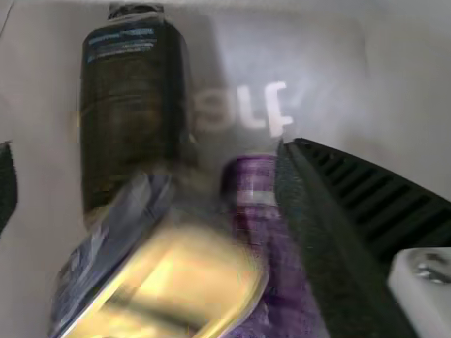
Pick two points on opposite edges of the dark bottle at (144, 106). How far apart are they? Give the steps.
Actual span ≈ 6.2 cm
Endpoints: (79, 109), (187, 105)
Span in the image = √((187 − 79)² + (109 − 105)²) = 108 px
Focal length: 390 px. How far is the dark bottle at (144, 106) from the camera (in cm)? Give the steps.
Distance = focal length × actual span ÷ span in the image = 390 × 6.2 ÷ 108 = 22.4 cm
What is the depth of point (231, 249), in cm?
14.1
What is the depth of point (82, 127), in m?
0.223
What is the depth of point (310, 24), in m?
0.291
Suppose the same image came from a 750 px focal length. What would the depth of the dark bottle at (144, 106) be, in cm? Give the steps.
Distance = focal length × actual span ÷ span in the image = 750 × 6.2 ÷ 108 = 43.1 cm
